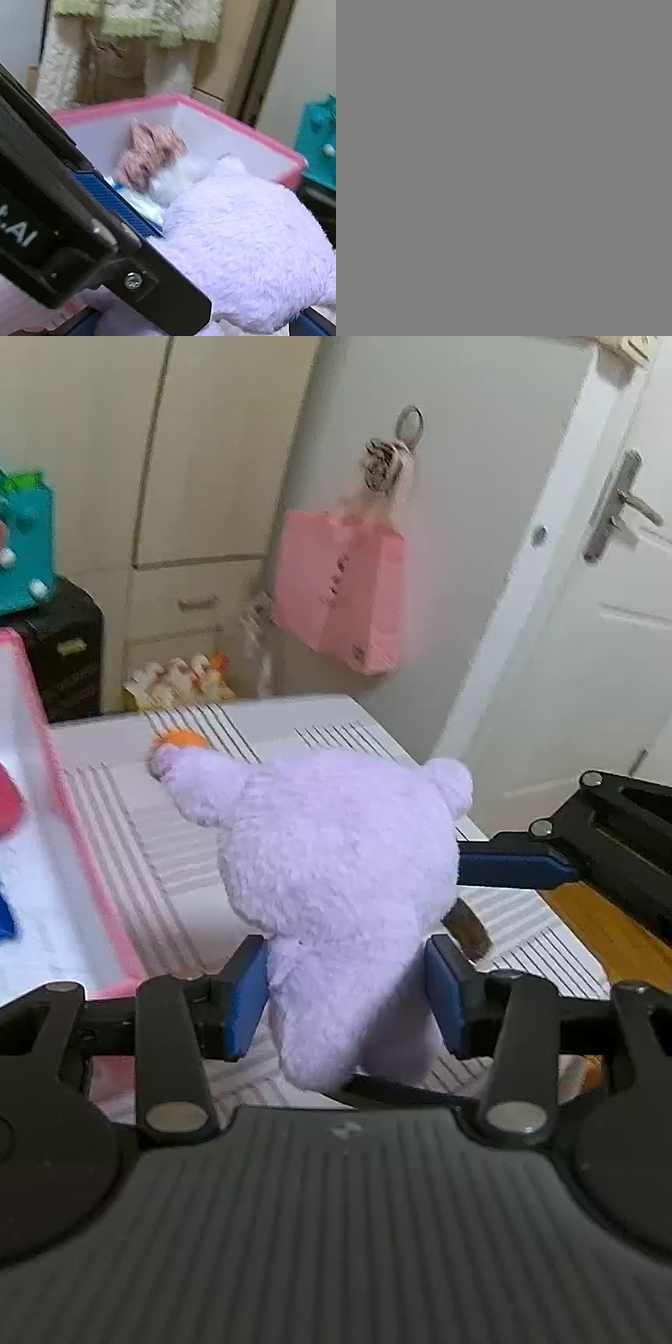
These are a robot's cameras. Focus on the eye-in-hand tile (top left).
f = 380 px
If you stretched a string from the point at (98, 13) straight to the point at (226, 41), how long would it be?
51.7 cm
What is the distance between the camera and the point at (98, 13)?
95.0 cm
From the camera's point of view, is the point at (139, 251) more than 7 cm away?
yes
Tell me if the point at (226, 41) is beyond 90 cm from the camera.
yes
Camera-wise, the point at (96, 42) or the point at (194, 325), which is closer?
the point at (194, 325)
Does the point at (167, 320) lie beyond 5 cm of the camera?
yes
